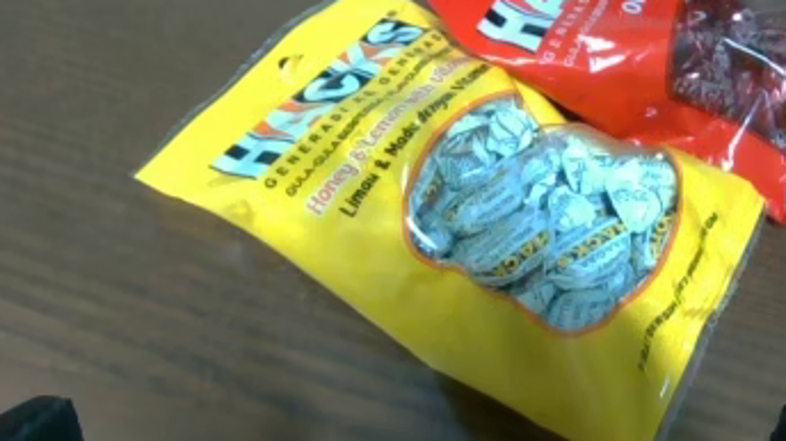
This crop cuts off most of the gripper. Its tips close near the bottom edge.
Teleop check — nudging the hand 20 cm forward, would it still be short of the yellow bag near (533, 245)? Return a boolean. False
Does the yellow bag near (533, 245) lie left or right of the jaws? Right
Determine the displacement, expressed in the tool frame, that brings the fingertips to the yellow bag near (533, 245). 3.0 cm right, 2.6 cm down, 9.1 cm forward
